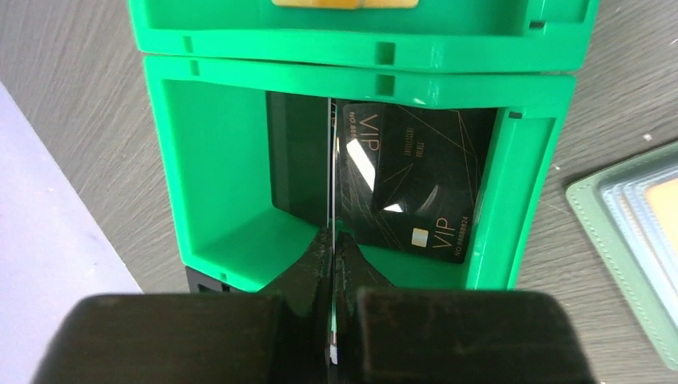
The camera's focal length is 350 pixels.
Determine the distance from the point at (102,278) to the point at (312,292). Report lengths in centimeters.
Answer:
51.4
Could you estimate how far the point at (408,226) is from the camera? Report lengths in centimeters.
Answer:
19.6
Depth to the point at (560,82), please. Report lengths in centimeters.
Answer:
11.9
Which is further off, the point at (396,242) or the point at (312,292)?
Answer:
point at (396,242)
